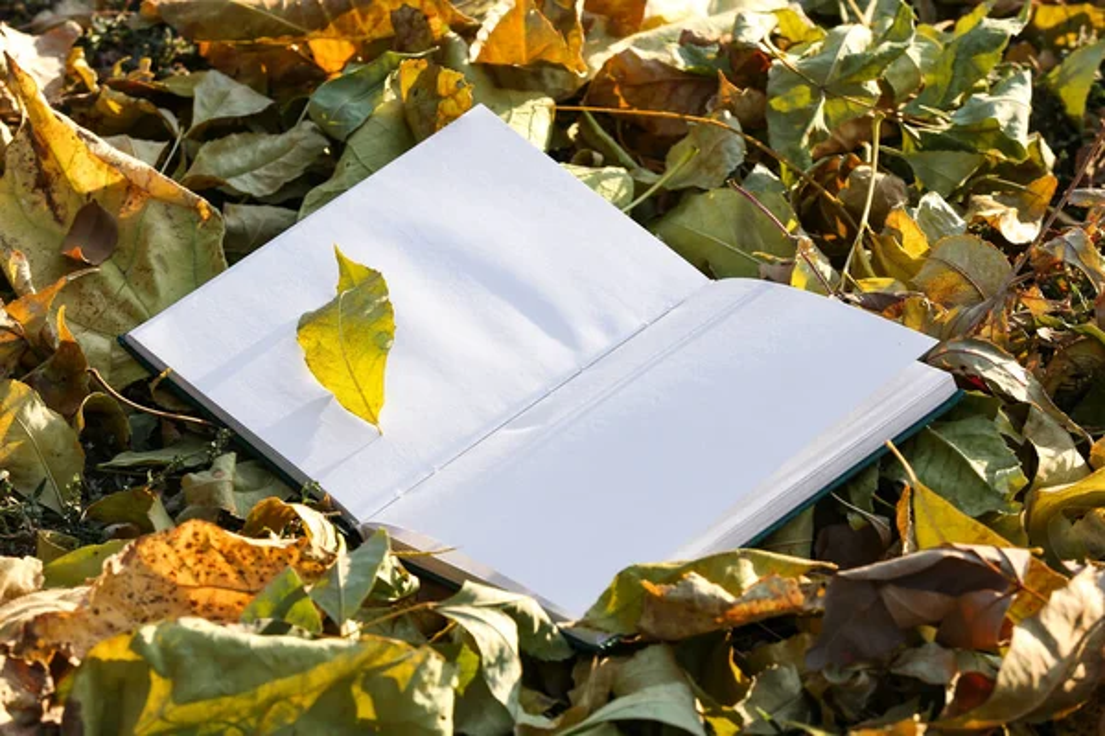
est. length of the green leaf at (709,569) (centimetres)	9.5
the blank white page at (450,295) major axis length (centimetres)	20.1
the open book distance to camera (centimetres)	98.5
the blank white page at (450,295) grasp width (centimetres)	11.8
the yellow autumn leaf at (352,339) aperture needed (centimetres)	3.9
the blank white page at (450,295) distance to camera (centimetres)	101.0
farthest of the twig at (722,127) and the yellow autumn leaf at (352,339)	twig
